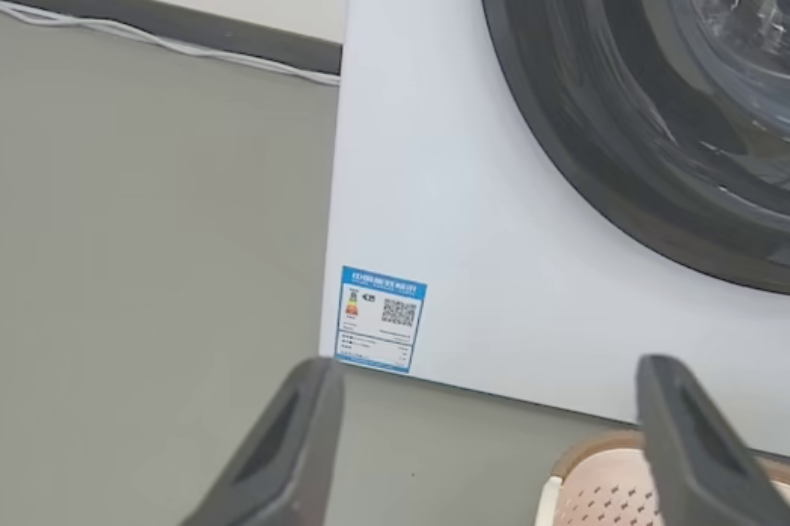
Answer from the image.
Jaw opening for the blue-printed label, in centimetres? about 7.3 centimetres
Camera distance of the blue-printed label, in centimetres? about 64.4 centimetres
